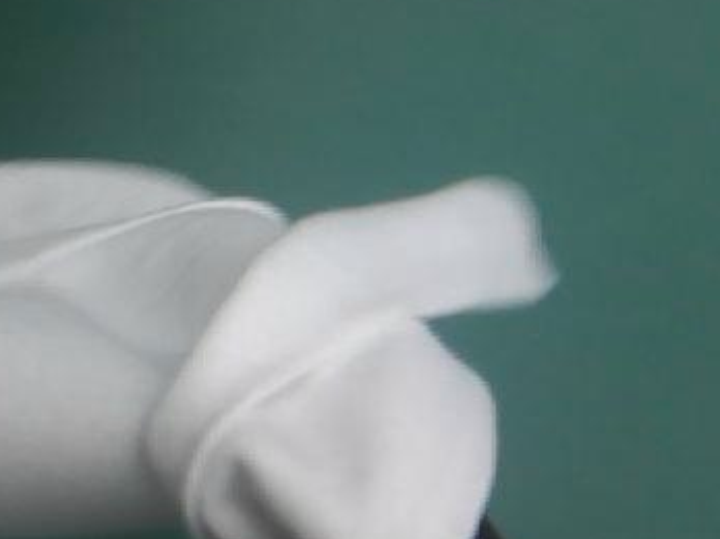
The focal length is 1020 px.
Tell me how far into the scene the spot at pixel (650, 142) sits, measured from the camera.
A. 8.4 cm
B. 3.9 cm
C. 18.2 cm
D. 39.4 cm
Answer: D
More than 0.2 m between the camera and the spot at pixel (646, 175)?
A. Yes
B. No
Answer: A
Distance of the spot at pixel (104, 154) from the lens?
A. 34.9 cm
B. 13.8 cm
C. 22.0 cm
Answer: A
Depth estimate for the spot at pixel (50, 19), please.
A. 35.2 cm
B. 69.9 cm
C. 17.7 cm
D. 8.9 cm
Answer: A
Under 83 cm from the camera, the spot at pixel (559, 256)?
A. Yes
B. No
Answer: A
